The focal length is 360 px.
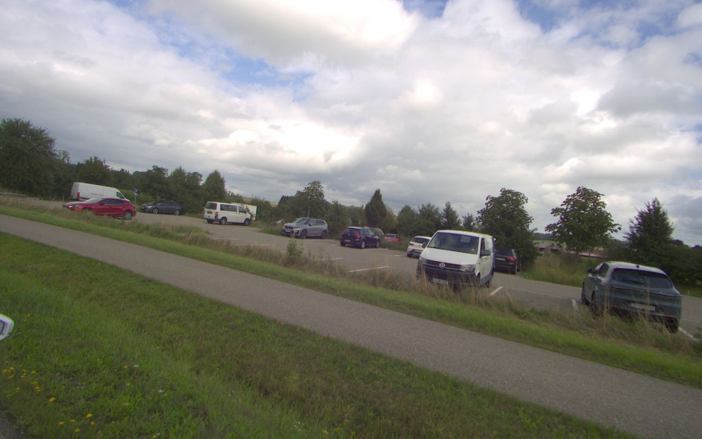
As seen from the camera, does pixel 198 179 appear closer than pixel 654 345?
No

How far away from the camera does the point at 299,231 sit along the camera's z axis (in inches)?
1081

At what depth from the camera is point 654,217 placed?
27850mm

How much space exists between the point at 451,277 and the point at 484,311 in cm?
169

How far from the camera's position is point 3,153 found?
37.5m

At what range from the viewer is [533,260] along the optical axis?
80.3 ft

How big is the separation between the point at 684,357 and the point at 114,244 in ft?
52.2

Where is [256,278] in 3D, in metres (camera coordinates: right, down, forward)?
(-2.50, 1.24, 9.42)

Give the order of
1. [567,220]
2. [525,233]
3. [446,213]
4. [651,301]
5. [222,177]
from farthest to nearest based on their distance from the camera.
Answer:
[222,177] > [446,213] > [525,233] > [567,220] > [651,301]

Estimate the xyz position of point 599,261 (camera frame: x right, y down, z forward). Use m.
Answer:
(21.72, 2.70, 31.70)

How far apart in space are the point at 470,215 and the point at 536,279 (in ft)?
107

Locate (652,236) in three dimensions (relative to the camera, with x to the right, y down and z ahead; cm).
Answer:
(2278, 53, 2742)

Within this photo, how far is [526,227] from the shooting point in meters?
26.4

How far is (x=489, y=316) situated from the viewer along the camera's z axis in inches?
312

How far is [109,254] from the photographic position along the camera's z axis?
10.3 meters

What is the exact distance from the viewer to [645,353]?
6.72 metres

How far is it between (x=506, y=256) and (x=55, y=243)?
2036cm

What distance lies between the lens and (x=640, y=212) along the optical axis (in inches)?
1106

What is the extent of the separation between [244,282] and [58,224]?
1252cm

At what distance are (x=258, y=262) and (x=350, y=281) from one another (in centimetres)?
359

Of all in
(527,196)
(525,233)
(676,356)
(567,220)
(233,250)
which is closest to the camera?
(676,356)

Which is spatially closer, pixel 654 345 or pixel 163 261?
pixel 654 345

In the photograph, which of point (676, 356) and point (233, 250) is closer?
point (676, 356)
